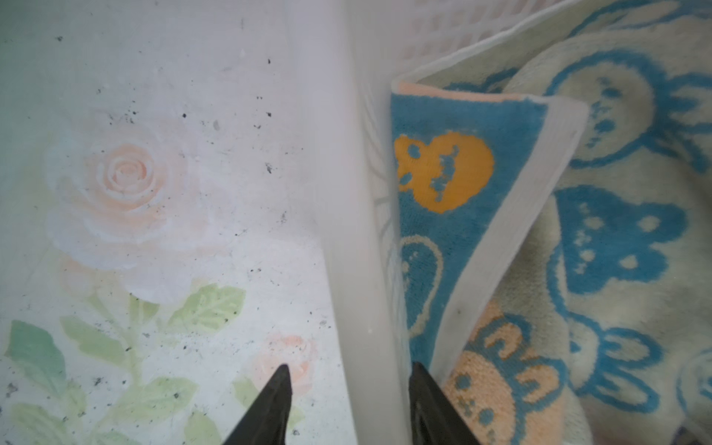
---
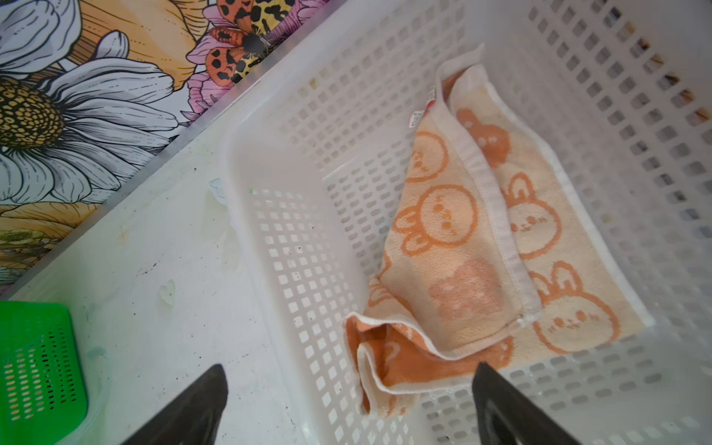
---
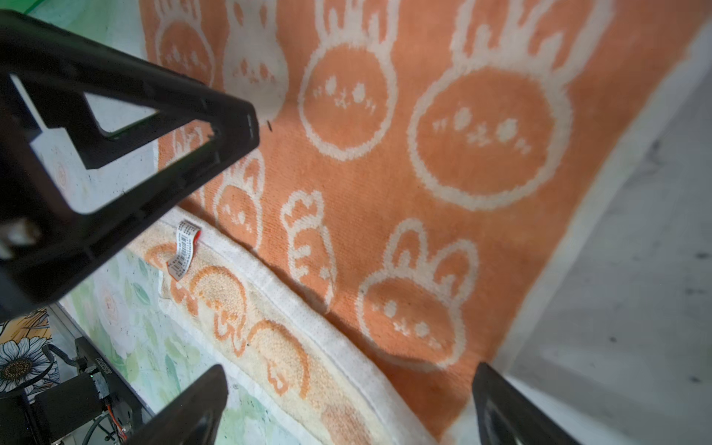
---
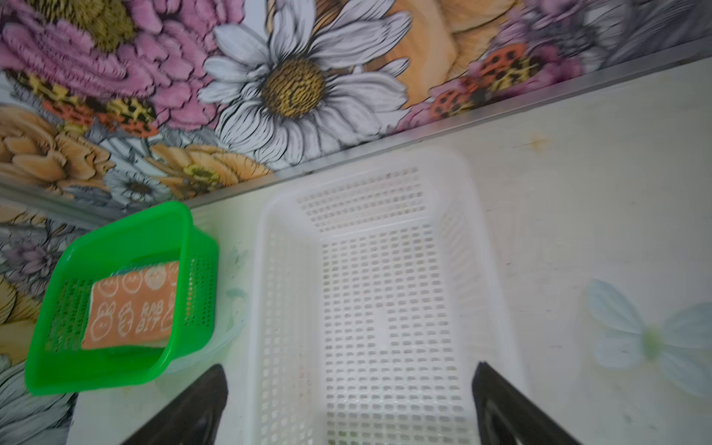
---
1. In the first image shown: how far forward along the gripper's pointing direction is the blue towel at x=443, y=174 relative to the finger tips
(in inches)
2.0 inches.
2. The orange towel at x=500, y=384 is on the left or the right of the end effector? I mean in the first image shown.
Right.
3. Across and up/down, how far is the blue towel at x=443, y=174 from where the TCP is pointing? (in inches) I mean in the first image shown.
Right by 1.7 inches; up by 2.4 inches.
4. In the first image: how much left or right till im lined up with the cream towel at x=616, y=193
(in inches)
Right by 4.9 inches.
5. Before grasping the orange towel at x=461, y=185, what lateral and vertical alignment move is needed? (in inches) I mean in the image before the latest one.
Right by 1.7 inches; up by 2.4 inches.
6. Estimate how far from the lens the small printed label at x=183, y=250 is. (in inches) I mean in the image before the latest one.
6.9 inches.
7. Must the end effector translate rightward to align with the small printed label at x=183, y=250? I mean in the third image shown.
No.
